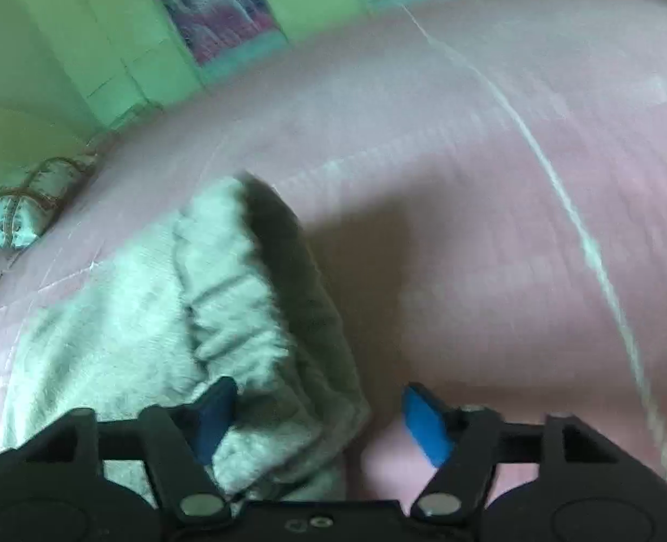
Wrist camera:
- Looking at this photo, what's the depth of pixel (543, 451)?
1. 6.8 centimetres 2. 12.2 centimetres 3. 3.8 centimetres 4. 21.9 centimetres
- 1
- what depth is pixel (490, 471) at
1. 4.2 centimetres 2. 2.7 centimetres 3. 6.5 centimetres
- 3
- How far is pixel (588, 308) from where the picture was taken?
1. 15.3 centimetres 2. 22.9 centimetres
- 1
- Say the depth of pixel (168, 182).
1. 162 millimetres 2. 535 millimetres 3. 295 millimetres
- 2
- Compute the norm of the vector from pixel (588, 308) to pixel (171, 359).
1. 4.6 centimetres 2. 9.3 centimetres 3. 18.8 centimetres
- 3
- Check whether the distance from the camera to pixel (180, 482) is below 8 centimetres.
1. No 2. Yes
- 2
